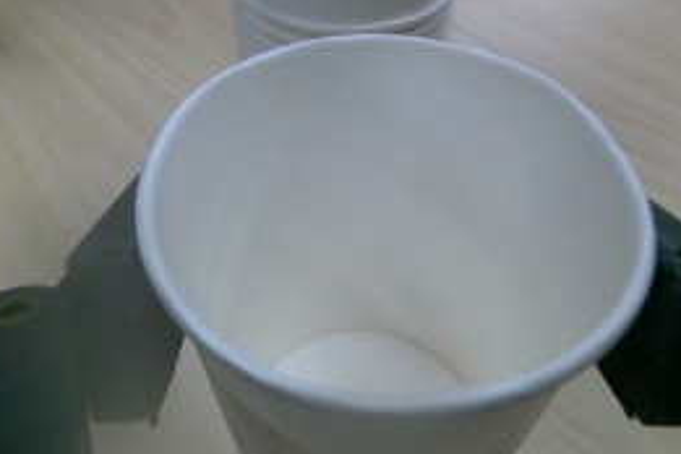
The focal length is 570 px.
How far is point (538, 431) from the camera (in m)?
0.180
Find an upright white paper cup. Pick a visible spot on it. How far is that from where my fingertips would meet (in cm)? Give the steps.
Where the fingertips would meet: pixel (364, 194), depth ≈ 11.2 cm
Upright white paper cup: pixel (395, 251), depth ≈ 11.7 cm
Ahead = object depth - fingertip depth = 11.7 - 11.2 = 0.5 cm
Right of the fingertips ≈ 0.7 cm
Down from the fingertips ≈ 1.2 cm
Total distance = √(ahead² + right² + down²) = √(0.5² + 0.7² + 1.2²) = 1.5 cm
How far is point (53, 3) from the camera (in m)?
0.347
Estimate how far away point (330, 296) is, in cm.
12.6
